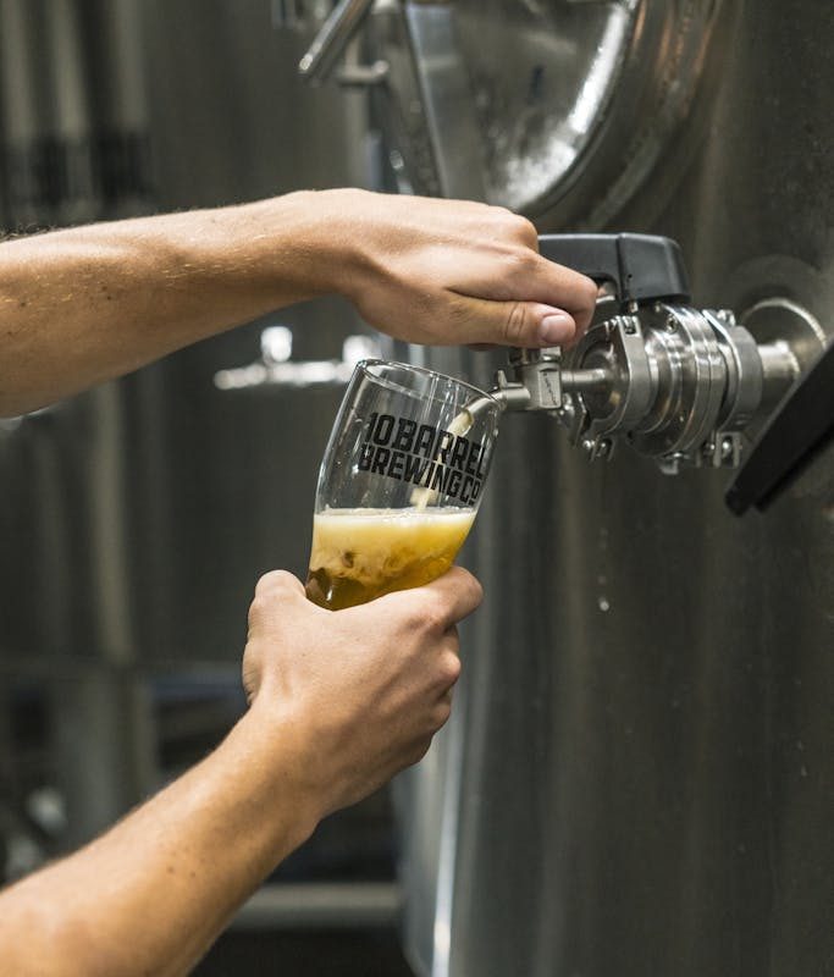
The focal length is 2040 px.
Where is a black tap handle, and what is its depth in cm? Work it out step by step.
Pixel: (624, 264)
Edges: (539, 241), (686, 280)
Span in the image = √((686 − 539)² + (280 − 241)²) = 152 px
Physical span ≈ 6.9 cm
Depth = focal length × physical span / span in the image = 2040 × 6.9 / 152 = 92.6 cm
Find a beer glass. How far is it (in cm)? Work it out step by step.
Pixel: (397, 483)
Edges: (343, 607), (441, 375)
Span in the image = √((441 − 343)² + (607 − 375)²) = 252 px
Physical span ≈ 10.6 cm
Depth = focal length × physical span / span in the image = 2040 × 10.6 / 252 = 85.8 cm
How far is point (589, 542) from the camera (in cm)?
113.3
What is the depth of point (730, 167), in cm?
95.2
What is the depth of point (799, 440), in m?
0.873
